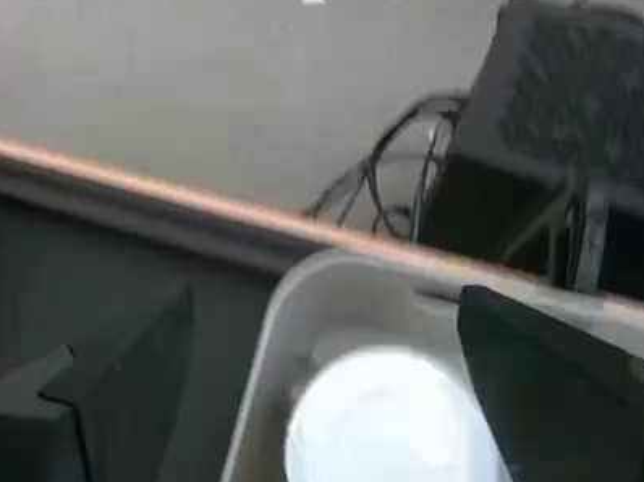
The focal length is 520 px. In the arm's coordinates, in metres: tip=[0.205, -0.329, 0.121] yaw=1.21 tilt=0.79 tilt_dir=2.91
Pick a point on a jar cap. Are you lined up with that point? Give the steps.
Jar cap: pixel (385, 427)
Going straight down, the gripper lands at: (339, 347)
Error right in the image: about 0.010 m
Error up in the image: about -0.025 m
Image right, in the arm's axes = (cos(yaw), sin(yaw)) = (cos(1.21), sin(1.21)) = (0.353, 0.936)
Image up, in the arm's axes = (-sin(yaw), cos(yaw)) = (-0.936, 0.353)
Move = error right * image right + error up * image up = 0.010 * (0.353, 0.936) + (-0.025) * (-0.936, 0.353) = (0.027, 0.001) m
New position = tip + move = (0.205, -0.329) + (0.027, 0.001) = (0.232, -0.328) m
Distance to move = sqrt(0.027^2 + 0.001^2) = 0.027 m
Lined up (within 0.02 m)? 0.027 >= 0.02, so no
